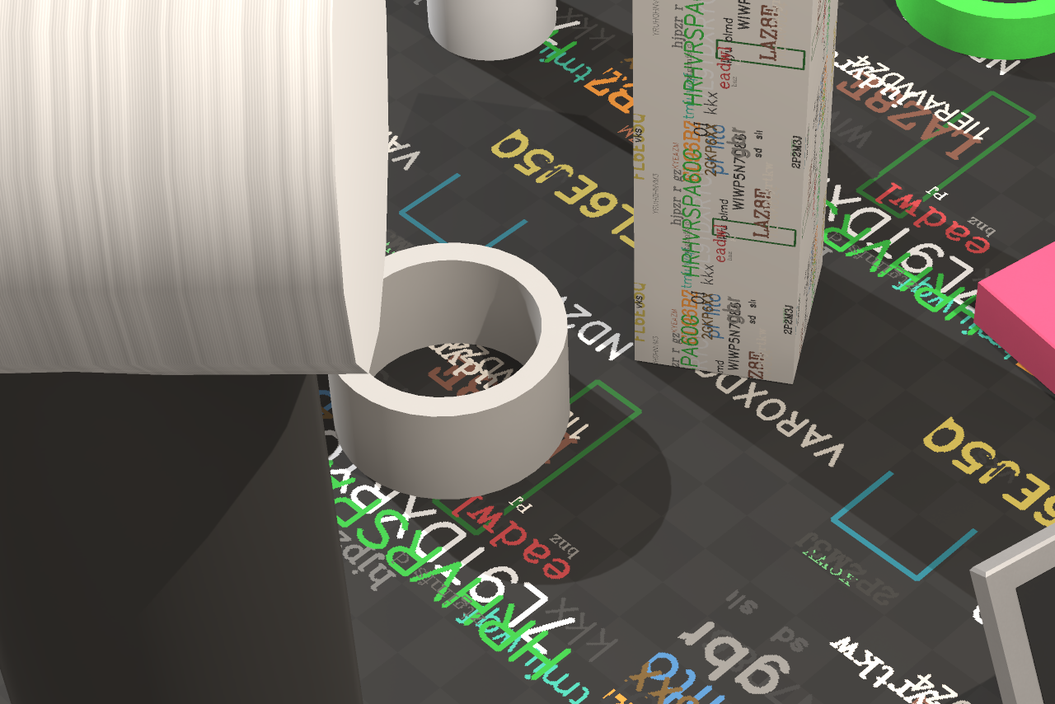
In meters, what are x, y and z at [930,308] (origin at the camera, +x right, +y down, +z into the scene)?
(0.168, -0.018, 1.180)

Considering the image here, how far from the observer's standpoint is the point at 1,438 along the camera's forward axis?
1.765 feet

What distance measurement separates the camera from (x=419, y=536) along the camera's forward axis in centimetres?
110.2

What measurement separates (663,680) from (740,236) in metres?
0.177

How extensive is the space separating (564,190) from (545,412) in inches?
6.36

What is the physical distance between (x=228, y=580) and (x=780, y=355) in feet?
1.920

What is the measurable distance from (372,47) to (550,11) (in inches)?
30.49

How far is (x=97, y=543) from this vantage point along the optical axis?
56.0 cm

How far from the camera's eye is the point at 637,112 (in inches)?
41.98

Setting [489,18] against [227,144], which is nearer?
[227,144]

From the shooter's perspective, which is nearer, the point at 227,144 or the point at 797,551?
the point at 227,144

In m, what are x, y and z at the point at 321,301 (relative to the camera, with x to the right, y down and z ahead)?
(-0.035, -0.009, 0.484)

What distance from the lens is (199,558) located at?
1.872ft

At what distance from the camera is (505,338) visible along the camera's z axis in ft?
3.814

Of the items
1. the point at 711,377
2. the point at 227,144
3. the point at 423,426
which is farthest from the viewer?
the point at 711,377

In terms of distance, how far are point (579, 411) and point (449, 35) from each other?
9.27 inches

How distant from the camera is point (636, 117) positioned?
1068 millimetres

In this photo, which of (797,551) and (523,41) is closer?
(797,551)

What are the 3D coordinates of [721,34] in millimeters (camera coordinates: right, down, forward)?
(71, -116, 1029)

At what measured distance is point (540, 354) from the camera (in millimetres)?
1101

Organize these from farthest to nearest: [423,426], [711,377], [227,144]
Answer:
[711,377] → [423,426] → [227,144]

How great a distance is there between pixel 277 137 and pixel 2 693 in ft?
2.062

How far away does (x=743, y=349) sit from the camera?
1144 mm
